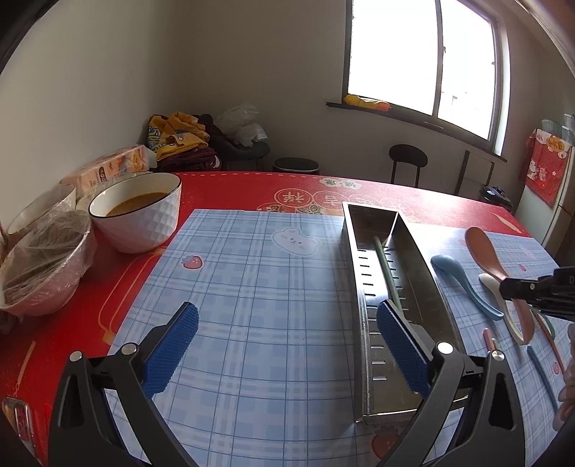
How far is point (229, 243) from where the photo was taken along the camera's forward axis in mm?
289

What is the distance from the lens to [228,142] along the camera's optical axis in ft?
2.784

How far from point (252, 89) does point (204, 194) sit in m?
0.897

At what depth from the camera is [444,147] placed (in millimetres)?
1084

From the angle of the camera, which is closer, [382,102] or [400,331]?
[400,331]

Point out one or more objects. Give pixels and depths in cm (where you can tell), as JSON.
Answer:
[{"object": "tissue pack", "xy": [111, 167], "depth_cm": 41.1}, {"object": "black stool", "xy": [408, 157], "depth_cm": 106.7}, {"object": "tray", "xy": [417, 266], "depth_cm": 22.7}, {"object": "green chopstick", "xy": [386, 266], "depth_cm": 25.7}, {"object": "plastic-wrapped bowl", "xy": [43, 266]}]

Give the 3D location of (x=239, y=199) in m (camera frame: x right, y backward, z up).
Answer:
(-0.085, -0.398, 0.073)

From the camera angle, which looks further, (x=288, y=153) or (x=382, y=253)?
(x=288, y=153)

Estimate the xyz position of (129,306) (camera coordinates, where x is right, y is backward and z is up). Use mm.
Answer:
(-168, -187, -72)

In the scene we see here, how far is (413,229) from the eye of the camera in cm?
34.6

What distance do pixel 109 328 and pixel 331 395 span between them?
0.217 m

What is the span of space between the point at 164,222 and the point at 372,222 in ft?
0.968

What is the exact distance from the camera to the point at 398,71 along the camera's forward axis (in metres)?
0.957

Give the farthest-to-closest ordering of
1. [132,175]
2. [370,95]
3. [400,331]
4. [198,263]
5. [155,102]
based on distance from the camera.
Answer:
[370,95] > [155,102] > [132,175] > [198,263] > [400,331]

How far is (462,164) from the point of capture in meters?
1.125

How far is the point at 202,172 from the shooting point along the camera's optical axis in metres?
0.525

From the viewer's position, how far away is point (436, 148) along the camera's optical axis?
109.5 cm

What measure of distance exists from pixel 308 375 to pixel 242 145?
3.142ft
